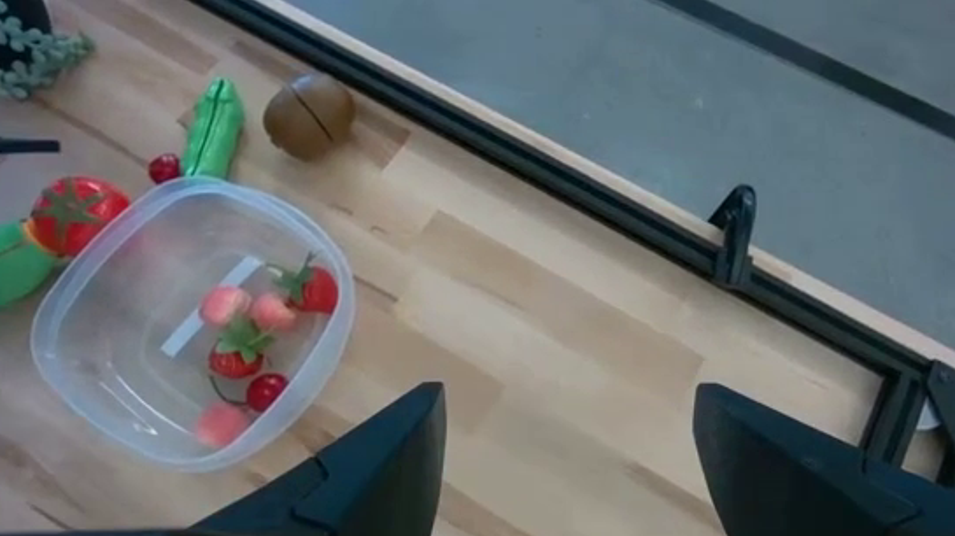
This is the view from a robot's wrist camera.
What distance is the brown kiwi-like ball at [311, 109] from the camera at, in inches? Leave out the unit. 15.7
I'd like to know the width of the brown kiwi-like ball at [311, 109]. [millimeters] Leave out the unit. 63
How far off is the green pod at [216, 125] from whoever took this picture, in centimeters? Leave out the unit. 41.1
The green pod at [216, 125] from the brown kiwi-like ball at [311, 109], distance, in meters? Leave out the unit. 0.076
